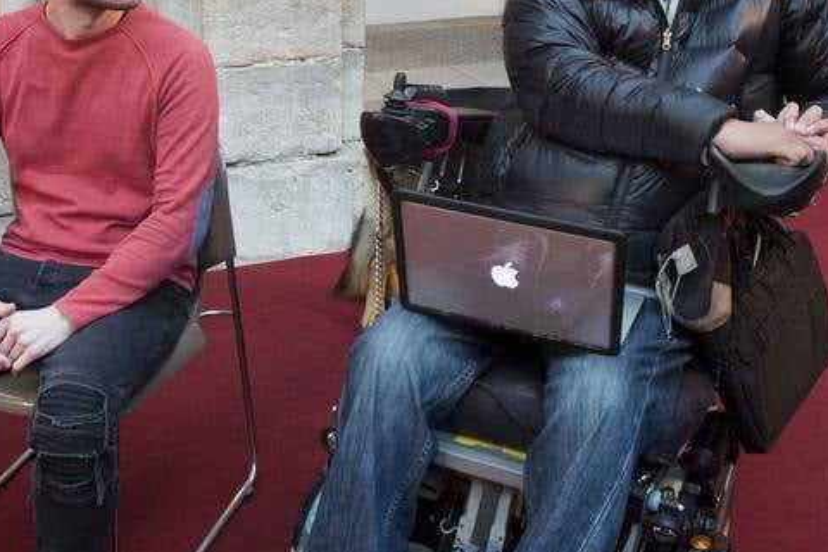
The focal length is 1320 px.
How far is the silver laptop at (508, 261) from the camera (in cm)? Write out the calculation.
Edges: (395, 248), (624, 298)
True span ~ 36.3 cm
Apparent span = sqrt((624 - 395)**2 + (298 - 248)**2) = 234 px
Depth = focal length * true span / apparent span = 1320 * 36.3 / 234 = 204.8 cm
